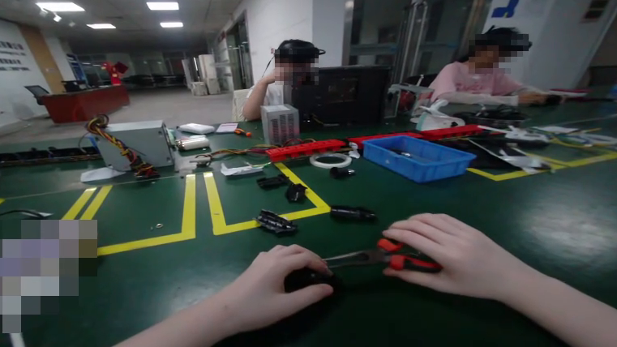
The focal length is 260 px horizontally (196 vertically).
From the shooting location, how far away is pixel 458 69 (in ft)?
5.470

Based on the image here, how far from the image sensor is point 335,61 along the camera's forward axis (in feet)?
9.437

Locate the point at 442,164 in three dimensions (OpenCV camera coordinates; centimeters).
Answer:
(25.9, -2.6, 56.6)

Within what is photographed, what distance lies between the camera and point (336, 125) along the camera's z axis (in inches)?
39.95

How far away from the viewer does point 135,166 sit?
526 millimetres

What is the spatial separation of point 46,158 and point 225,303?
0.886 metres

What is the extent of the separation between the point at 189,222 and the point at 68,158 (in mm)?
646

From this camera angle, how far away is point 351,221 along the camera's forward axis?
1.395ft

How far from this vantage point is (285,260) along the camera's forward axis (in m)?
0.286

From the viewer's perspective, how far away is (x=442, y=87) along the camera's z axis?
1.595m

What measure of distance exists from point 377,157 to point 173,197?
1.548 feet

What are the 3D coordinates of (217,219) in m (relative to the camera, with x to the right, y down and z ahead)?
(-0.155, 0.104, 0.427)

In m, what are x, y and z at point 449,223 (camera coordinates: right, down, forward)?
(0.147, 0.069, 0.312)

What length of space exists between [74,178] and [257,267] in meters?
0.704

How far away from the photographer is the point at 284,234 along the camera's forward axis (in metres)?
0.393

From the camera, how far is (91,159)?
736 millimetres
